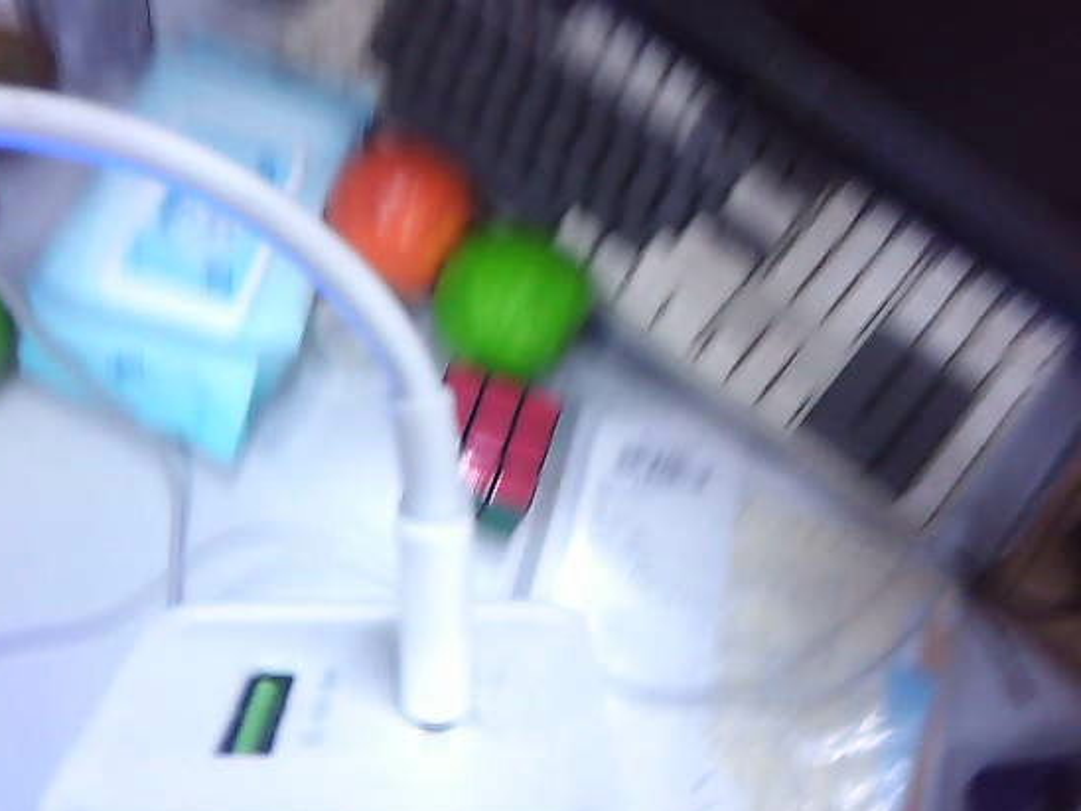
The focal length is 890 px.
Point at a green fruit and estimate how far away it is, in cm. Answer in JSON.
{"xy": [513, 300], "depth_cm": 42.1}
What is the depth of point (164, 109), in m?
0.469
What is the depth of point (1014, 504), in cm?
48.0
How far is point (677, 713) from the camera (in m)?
0.428
